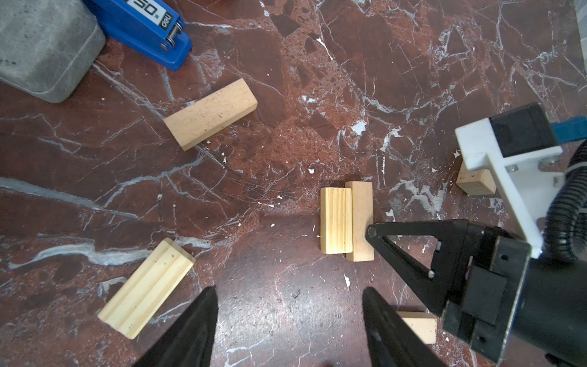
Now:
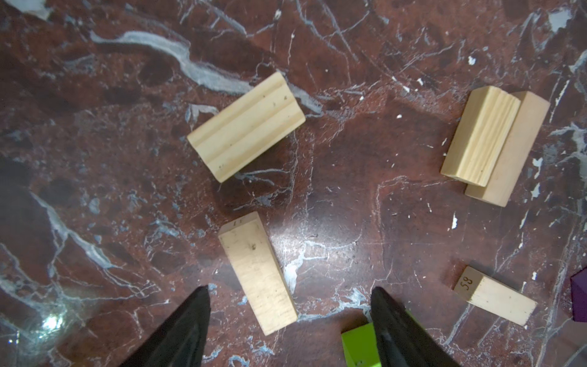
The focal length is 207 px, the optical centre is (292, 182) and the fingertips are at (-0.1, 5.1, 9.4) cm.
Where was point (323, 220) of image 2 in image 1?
[237, 326]
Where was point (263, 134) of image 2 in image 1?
[161, 287]
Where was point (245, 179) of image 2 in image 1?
[159, 321]
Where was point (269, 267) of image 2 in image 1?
out of view
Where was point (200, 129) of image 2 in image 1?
[110, 303]
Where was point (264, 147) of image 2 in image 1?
[165, 296]
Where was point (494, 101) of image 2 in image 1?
[332, 196]
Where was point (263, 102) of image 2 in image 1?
[155, 266]
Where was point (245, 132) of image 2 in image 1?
[145, 293]
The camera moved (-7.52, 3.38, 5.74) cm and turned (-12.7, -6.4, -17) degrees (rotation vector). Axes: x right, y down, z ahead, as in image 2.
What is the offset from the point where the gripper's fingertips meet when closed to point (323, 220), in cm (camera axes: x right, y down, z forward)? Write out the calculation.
Match in image 1: (237, 326)
Lens distortion: small
Corrected for the turn = (237, 326) rotated by (12.7, 6.4, 17) degrees = (237, 248)
Disparity in x = 237 - 323 = -86 px
Pixels from centre = 237 - 292 = -55 px
Depth = (focal length * move right - pixels from centre * move ahead) / disparity = (207 * (-7.52) - (-55) * 5.74) / (-86) = (-1556.64 - (-315.7)) / (-86) = -1240.94 / (-86) = 14.4 cm
Right of the camera ≈ 2.2 cm
Down from the camera ≈ 2.4 cm
Offset = (right, down, depth) - fingertips = (2.2, 2.4, 14.4) - (-0.1, 5.1, 9.4) = (2.3, -2.7, 5.0) cm
If I closed now, would that point be between the fingertips? no
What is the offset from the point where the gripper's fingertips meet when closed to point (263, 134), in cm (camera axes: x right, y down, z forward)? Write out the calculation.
Match in image 1: (161, 287)
Lens distortion: small
Corrected for the turn = (161, 287) rotated by (12.7, 6.4, 17) degrees = (183, 197)
Disparity in x = 183 - 263 = -80 px
Pixels from centre = 183 - 292 = -109 px
Depth = (focal length * move right - pixels from centre * move ahead) / disparity = (207 * (-7.52) - (-109) * 5.74) / (-80) = (-1556.64 - (-625.66)) / (-80) = -930.98 / (-80) = 11.6 cm
Right of the camera = (x - centre x) * depth / focal length = (263 - 292) * 11.6 / 207 = -1.6 cm
Down from the camera = (y - centre y) * depth / focal length = (134 - 182) * 11.6 / 207 = -2.7 cm
Offset = (right, down, depth) - fingertips = (-1.6, -2.7, 11.6) - (-0.1, 5.1, 9.4) = (-1.5, -7.8, 2.2) cm
If I closed now, would that point be between the fingertips? no
